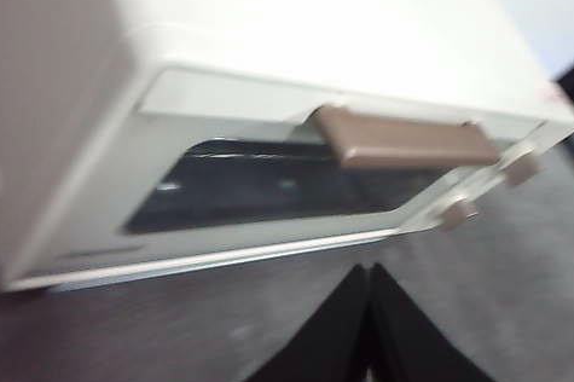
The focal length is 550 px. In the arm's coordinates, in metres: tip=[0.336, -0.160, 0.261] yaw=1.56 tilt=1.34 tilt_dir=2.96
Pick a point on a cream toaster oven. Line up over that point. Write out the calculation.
Cream toaster oven: pixel (241, 64)
Where the gripper would land: below the picture
Offset right in the picture ~ -0.040 m
Offset up in the picture ~ 0.090 m
Picture right, in the arm's axes = (cos(yaw), sin(yaw)) = (cos(1.56), sin(1.56)) = (0.011, 1.000)
Picture up, in the arm's axes = (-sin(yaw), cos(yaw)) = (-1.000, 0.011)
Move = offset right * picture right + offset up * picture up = -0.040 * (0.011, 1.000) + 0.090 * (-1.000, 0.011) = (-0.090, -0.039) m
Target = tip + move = (0.336, -0.160) + (-0.090, -0.039) = (0.246, -0.199) m
Length of the move = sqrt((-0.090)**2 + (-0.039)**2) = 0.098 m
Already lined up (within 0.02 m)? 0.098 >= 0.02, so no
